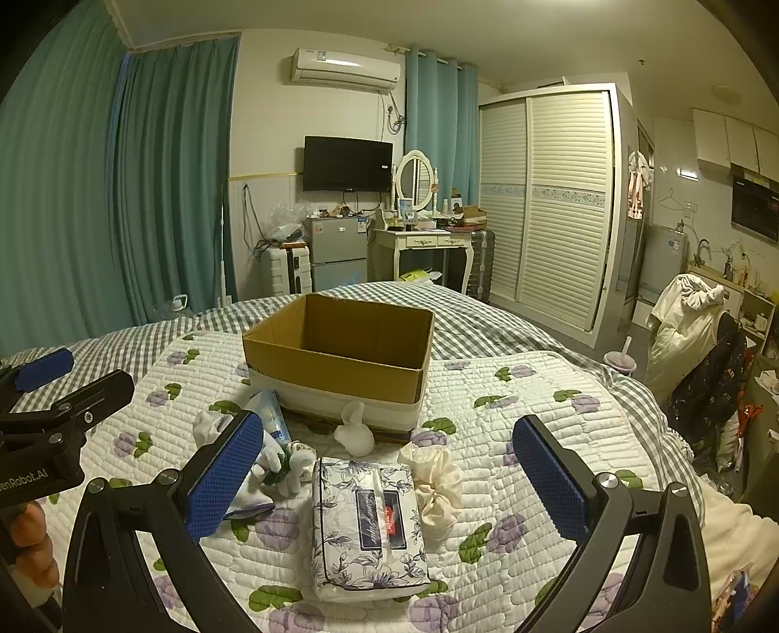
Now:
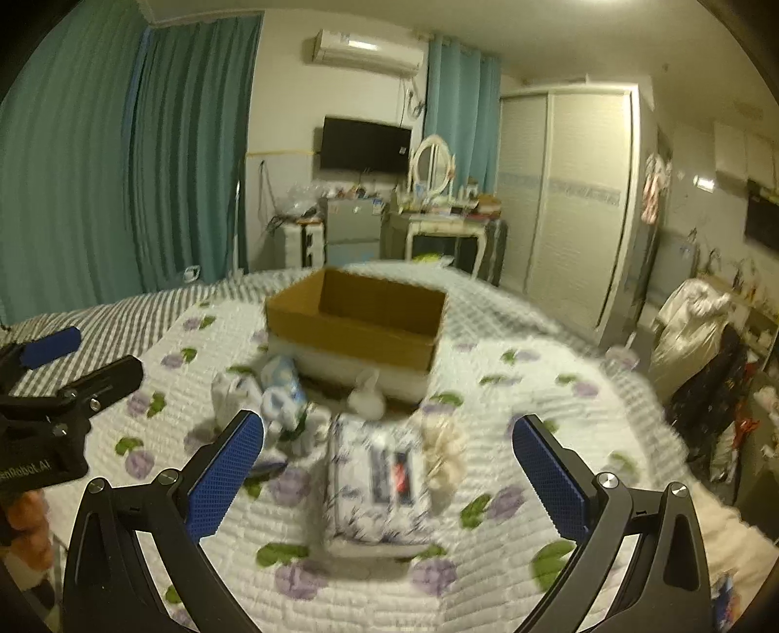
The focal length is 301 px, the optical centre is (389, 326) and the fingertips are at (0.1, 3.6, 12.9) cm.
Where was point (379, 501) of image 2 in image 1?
[368, 546]
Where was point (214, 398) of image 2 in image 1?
[197, 438]
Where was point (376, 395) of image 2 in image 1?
[362, 428]
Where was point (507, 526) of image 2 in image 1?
[510, 559]
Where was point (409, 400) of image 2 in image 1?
[398, 430]
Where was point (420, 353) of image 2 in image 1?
[407, 381]
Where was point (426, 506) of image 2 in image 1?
[420, 547]
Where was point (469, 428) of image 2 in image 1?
[464, 456]
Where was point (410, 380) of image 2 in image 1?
[398, 410]
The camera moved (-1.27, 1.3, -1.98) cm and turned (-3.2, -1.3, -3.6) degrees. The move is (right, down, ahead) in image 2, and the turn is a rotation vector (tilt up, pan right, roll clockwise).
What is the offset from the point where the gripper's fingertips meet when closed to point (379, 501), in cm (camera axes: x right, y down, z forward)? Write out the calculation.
Same point in image 1: (368, 546)
Lens distortion: too large to triangulate
Estimated depth ≈ 19.8 cm
Right of the camera ≈ -0.7 cm
Down from the camera ≈ 13.0 cm
Offset = (right, down, depth) - fingertips = (-0.7, 13.0, 19.8) - (0.1, 3.6, 12.9) = (-0.8, 9.4, 6.9) cm
Between the fingers? no
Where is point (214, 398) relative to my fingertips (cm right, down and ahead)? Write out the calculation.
Same point in image 1: (197, 438)
Lens distortion: too large to triangulate
Estimated depth ≈ 29.2 cm
Right of the camera ≈ -19.7 cm
Down from the camera ≈ 8.0 cm
Offset = (right, down, depth) - fingertips = (-19.7, 8.0, 29.2) - (0.1, 3.6, 12.9) = (-19.8, 4.4, 16.3) cm
Between the fingers? no
